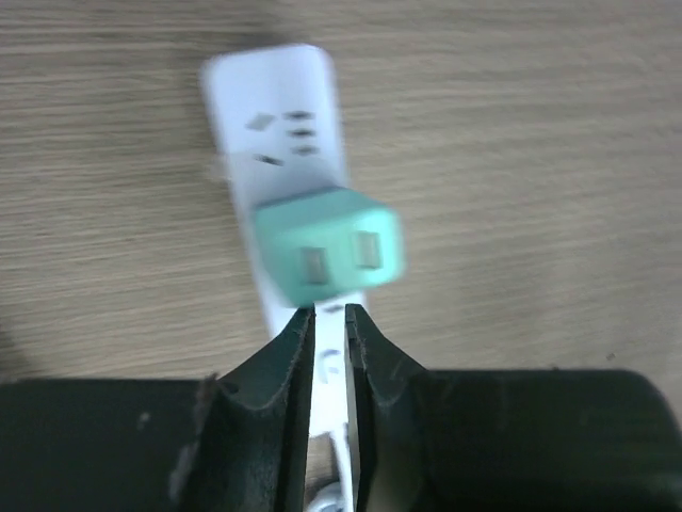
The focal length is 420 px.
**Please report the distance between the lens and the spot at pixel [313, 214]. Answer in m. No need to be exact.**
0.14

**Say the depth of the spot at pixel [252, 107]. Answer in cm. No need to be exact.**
15

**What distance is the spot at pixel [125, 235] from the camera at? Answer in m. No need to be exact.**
0.18

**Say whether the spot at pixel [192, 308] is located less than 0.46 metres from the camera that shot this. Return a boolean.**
True

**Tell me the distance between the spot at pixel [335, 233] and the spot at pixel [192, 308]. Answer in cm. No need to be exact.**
11

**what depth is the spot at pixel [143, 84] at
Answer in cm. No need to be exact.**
16

